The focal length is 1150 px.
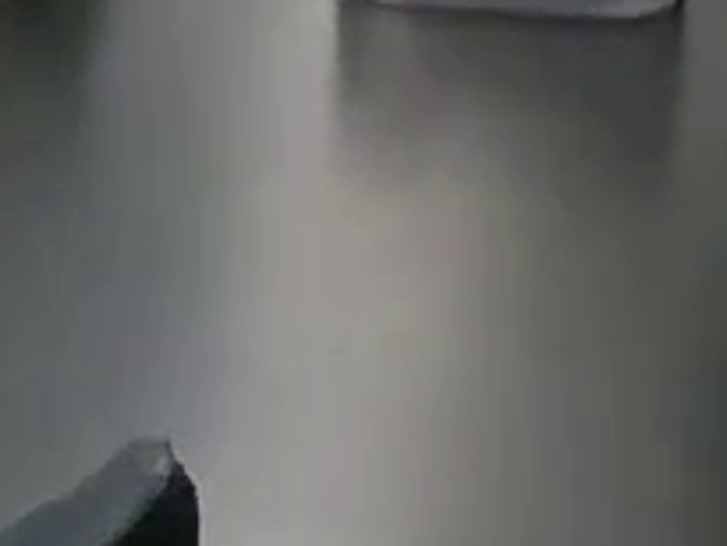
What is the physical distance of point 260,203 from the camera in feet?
1.189

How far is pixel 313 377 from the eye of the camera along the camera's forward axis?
0.325 meters

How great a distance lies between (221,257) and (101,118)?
74 mm

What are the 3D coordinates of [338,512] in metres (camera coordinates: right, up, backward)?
(-0.006, -0.063, -0.301)

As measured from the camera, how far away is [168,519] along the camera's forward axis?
0.092 metres

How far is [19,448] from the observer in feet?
1.053

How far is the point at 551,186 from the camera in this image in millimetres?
356

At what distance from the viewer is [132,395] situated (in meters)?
0.327

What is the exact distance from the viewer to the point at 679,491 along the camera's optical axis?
0.296m

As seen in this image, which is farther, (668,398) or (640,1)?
(640,1)

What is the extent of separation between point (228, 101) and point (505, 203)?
0.102m

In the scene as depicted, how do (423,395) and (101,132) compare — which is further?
(101,132)

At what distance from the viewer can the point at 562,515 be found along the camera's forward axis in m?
0.296

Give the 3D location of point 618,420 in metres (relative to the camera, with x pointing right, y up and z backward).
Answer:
(0.070, -0.040, -0.310)

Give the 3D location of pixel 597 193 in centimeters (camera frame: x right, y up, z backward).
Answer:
(7.3, 2.5, -35.4)

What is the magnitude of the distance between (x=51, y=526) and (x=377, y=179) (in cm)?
28.5

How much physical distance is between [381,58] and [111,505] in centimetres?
32.0

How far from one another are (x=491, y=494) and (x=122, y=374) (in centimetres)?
11.1

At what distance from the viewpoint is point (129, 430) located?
1.052 feet

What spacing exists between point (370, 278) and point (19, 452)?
0.110 meters
